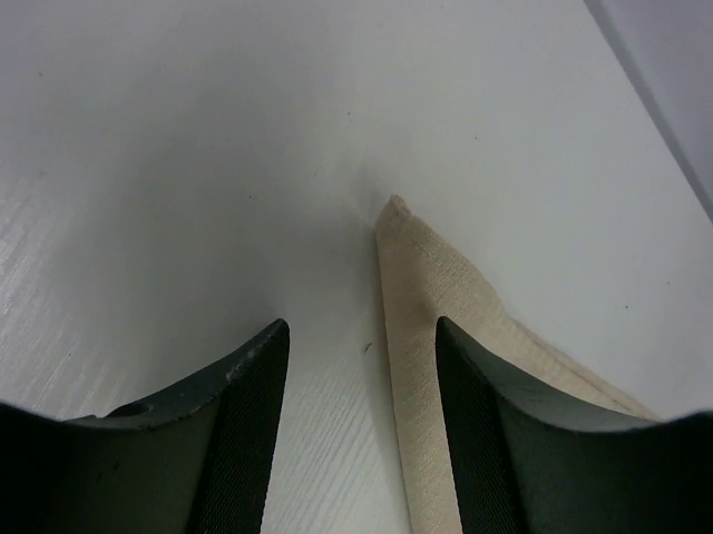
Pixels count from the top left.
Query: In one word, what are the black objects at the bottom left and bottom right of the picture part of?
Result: Gripper
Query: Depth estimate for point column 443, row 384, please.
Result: About 0.133 metres.
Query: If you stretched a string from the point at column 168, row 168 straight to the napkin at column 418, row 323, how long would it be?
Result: About 0.111 metres.
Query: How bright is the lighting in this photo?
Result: Dim, with soft shadows
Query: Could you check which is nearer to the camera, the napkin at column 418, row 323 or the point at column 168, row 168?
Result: The point at column 168, row 168.
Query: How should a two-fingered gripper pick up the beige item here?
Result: Pinch a raised edge or fold of it gently, without pressing hard into the surface below.
